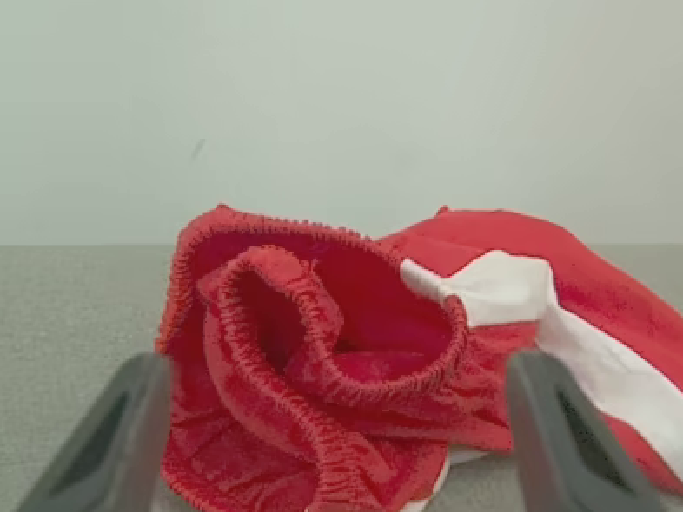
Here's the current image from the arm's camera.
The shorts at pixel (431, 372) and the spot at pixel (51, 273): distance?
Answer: About 23.2 cm.
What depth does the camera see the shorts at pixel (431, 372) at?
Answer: I'd say 24.2 cm.
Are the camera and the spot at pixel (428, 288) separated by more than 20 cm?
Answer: yes
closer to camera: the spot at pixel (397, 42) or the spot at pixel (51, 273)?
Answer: That would be the spot at pixel (51, 273).
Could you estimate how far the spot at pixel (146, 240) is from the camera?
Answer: It's about 69.1 cm away.
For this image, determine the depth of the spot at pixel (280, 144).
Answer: 69.8 cm from the camera.
